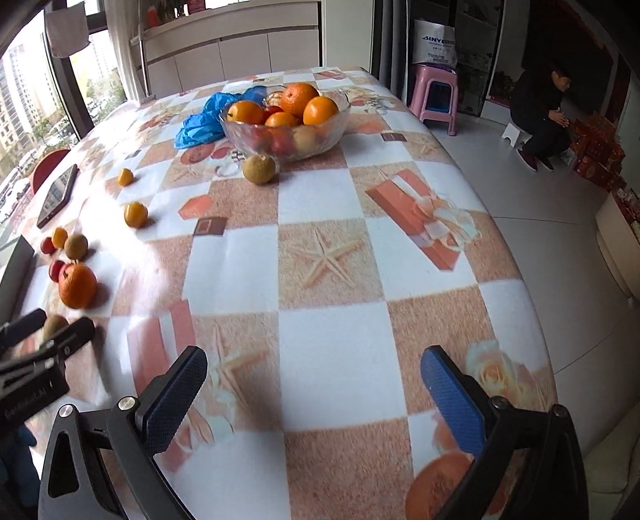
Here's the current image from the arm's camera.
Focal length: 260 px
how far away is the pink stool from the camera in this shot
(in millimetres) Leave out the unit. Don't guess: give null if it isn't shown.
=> 1288
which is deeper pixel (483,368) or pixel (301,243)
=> pixel (301,243)
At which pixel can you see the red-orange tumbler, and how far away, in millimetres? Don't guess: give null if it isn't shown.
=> null
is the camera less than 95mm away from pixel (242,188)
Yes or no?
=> No.
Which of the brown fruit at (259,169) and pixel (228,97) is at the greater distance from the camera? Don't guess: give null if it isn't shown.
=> pixel (228,97)
